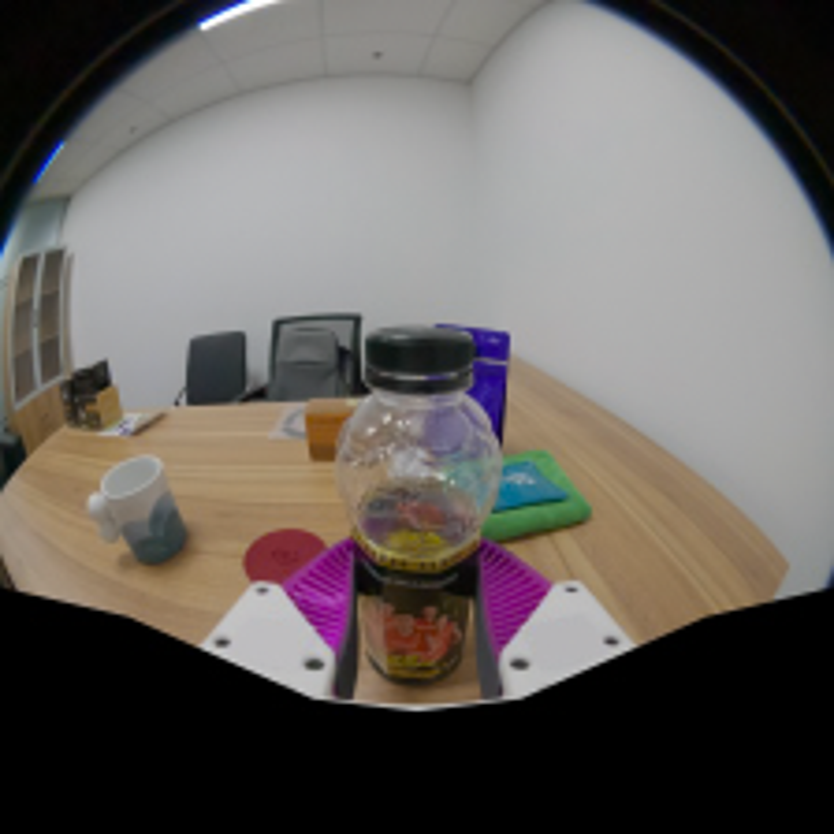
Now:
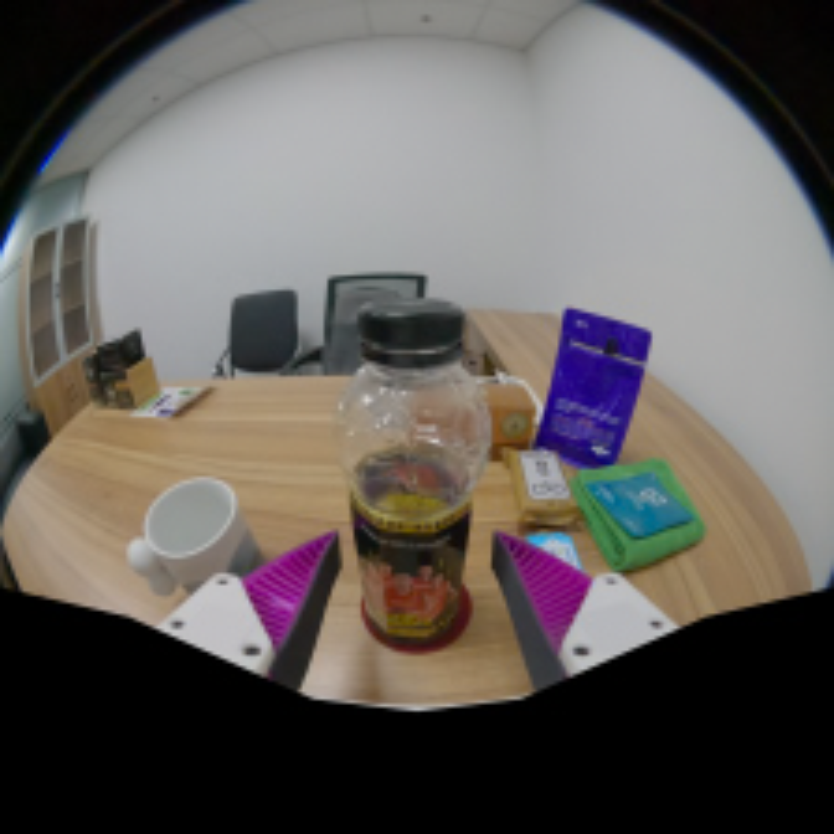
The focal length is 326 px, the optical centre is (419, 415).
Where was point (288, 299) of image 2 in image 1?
[239, 340]
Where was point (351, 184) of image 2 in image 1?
[297, 229]
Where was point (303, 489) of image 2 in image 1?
[222, 482]
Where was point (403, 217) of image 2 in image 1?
[343, 260]
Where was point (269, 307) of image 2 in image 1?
[222, 347]
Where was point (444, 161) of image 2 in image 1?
[382, 204]
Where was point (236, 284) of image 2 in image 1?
[193, 325]
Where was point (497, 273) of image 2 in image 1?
[431, 309]
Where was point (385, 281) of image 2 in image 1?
[324, 321]
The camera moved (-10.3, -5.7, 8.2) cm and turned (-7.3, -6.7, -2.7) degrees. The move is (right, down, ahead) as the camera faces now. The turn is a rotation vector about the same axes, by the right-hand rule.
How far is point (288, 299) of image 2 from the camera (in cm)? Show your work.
In image 1: (239, 340)
Lens distortion: too large to triangulate
Estimated depth ≈ 140.2 cm
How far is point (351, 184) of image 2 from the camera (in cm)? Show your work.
In image 1: (297, 229)
Lens distortion: too large to triangulate
Estimated depth ≈ 129.2 cm
